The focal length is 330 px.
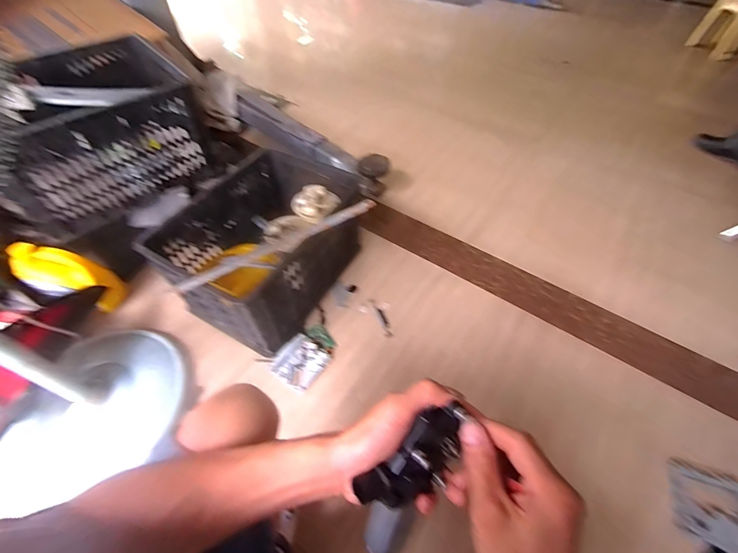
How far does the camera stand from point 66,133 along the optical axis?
719 millimetres

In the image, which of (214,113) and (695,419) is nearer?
(695,419)

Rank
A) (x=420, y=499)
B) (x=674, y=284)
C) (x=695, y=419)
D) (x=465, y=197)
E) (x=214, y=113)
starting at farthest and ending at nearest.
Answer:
(x=214, y=113)
(x=465, y=197)
(x=674, y=284)
(x=695, y=419)
(x=420, y=499)

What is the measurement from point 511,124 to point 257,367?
164.6cm

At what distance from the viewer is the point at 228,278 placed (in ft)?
2.89

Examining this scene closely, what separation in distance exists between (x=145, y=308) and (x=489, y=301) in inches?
39.64

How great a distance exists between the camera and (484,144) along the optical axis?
1.53 metres

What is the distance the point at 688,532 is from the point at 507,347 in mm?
466

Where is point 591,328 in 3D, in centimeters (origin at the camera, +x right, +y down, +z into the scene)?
(62.2, 14.5, 92.8)

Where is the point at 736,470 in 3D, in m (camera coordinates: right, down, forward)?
(0.708, 0.375, 0.639)

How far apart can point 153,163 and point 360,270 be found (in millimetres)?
649

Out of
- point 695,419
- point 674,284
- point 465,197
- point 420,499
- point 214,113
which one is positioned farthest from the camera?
point 214,113

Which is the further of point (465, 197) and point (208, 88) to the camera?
point (208, 88)

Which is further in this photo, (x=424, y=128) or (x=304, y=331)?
(x=424, y=128)

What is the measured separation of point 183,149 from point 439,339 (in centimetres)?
89.0

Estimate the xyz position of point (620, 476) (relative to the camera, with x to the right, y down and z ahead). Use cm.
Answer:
(55.4, 44.1, 73.2)

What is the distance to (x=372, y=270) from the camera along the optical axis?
104.9 cm

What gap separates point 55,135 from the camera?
70.8 centimetres

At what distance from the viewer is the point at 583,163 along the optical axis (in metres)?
1.43

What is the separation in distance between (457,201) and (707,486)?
1.00 m

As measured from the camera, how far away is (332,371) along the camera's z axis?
0.86m

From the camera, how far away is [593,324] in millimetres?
927

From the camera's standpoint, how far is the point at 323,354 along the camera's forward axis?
0.88m
